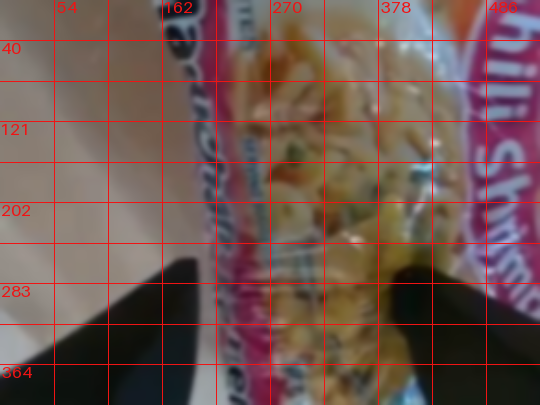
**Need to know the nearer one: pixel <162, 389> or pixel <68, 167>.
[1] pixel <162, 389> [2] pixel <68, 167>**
1

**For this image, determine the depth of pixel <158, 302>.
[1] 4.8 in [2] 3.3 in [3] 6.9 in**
2

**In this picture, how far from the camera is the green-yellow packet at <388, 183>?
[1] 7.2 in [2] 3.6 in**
2

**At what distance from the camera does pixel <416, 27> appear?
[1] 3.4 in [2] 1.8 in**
1

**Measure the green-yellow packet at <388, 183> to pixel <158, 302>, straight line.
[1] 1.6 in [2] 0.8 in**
1

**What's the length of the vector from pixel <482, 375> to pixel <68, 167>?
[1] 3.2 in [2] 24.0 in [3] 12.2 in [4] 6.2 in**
1

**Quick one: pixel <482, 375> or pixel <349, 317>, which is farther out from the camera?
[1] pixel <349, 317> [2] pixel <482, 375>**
1

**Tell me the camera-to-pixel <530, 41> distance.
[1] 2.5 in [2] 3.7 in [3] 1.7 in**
2

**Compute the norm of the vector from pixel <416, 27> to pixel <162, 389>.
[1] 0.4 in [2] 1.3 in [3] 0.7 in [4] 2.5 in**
4

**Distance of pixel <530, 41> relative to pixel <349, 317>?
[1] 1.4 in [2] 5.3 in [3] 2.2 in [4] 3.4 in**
3

